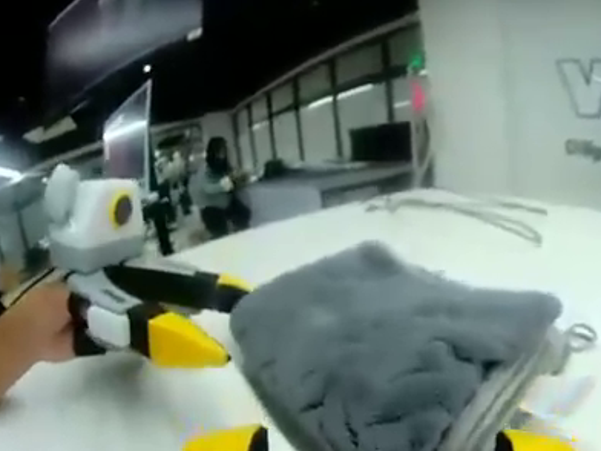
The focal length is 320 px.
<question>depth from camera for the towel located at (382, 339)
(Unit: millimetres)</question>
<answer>Around 142 millimetres.</answer>
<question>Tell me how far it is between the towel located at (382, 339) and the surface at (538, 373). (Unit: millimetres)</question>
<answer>Around 89 millimetres.</answer>
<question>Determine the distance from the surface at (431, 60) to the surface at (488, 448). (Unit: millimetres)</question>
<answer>Around 2976 millimetres.</answer>
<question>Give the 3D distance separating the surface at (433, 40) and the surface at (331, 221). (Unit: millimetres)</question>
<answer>Around 2528 millimetres.</answer>
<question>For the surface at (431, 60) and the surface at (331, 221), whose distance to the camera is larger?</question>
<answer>The surface at (431, 60).</answer>
